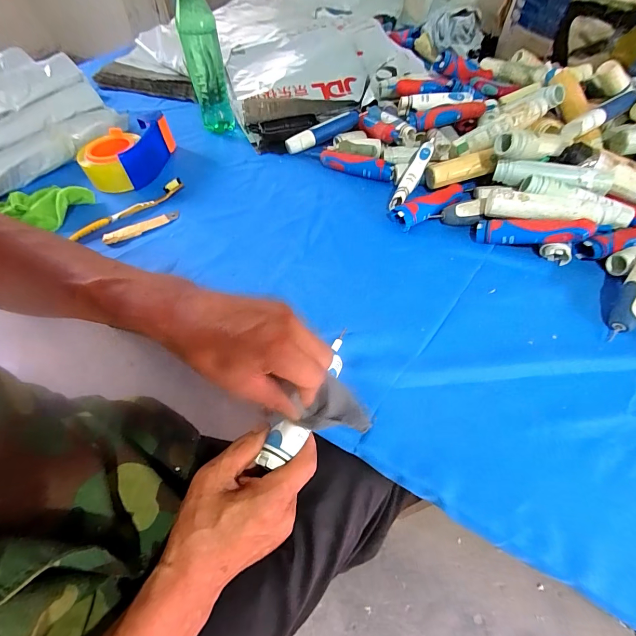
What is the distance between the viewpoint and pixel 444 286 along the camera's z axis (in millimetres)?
418

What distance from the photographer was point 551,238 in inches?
16.51

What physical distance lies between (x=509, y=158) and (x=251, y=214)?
37.8cm

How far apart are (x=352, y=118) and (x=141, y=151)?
0.366m

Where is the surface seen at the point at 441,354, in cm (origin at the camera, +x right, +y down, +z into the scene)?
(13.3, 3.9, 36.1)

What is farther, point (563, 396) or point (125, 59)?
point (125, 59)

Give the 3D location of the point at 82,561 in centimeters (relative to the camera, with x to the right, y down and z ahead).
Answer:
(-17.4, 18.1, 24.8)

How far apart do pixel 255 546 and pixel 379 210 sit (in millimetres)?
443

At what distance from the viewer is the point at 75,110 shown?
591 millimetres

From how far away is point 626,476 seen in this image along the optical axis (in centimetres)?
28.9

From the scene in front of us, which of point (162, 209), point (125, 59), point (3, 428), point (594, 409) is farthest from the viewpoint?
point (125, 59)

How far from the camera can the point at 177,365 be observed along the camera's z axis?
1.156 m

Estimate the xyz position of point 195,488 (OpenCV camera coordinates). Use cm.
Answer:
(-9.5, 13.2, 25.9)

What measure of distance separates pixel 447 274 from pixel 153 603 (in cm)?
42.6

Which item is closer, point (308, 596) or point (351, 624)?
point (308, 596)

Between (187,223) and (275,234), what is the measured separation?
137mm

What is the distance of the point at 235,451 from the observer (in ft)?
0.917

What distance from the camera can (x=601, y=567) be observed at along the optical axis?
25.2 cm

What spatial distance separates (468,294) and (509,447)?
0.592 ft

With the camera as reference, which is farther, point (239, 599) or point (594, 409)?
point (594, 409)

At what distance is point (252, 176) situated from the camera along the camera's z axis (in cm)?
56.6

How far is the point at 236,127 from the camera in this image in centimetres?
65.8

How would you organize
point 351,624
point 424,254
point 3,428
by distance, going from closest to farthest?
point 3,428 < point 424,254 < point 351,624
